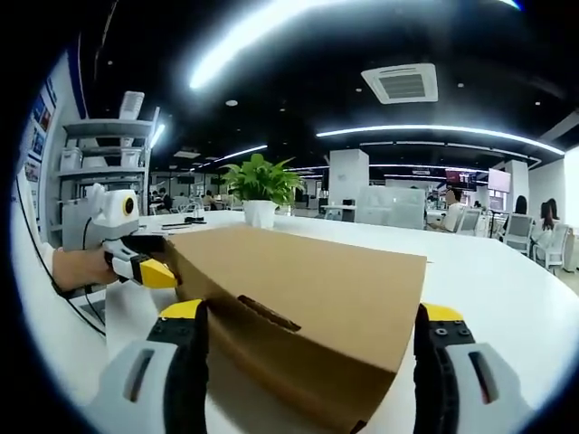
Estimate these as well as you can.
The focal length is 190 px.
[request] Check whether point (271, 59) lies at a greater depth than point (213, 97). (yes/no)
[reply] no
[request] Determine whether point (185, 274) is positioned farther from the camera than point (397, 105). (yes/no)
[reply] no
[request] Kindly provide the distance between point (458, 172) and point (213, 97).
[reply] 431 cm
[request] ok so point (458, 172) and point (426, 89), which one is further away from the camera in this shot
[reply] point (458, 172)
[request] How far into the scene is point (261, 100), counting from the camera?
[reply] 273 cm
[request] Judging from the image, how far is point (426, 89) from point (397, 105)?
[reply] 84 cm
